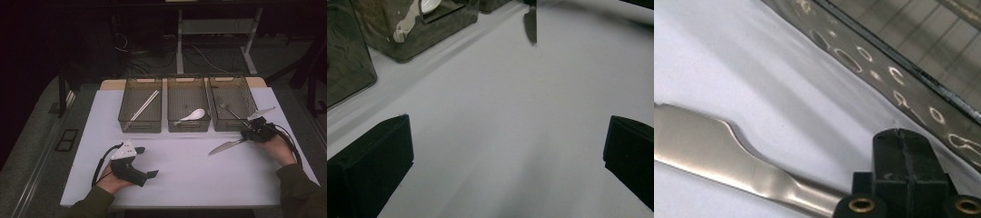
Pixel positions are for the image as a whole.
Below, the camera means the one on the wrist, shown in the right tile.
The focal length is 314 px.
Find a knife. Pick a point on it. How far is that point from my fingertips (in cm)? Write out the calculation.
Where the fingertips would meet: pixel (890, 149), depth: about 11.2 cm
Knife: pixel (683, 137), depth: about 11.0 cm
Ahead = object depth - fingertip depth = 11.0 - 11.2 = -0.2 cm
Right of the fingertips: about -7.3 cm
Down from the fingertips: about -0.4 cm
Straight-line distance = sqrt(ahead^2 + right^2 + down^2) = sqrt((-0.2)^2 + (-7.3)^2 + (-0.4)^2) = 7.3 cm
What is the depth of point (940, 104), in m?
0.090
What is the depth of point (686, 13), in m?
0.127
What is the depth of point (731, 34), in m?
0.125
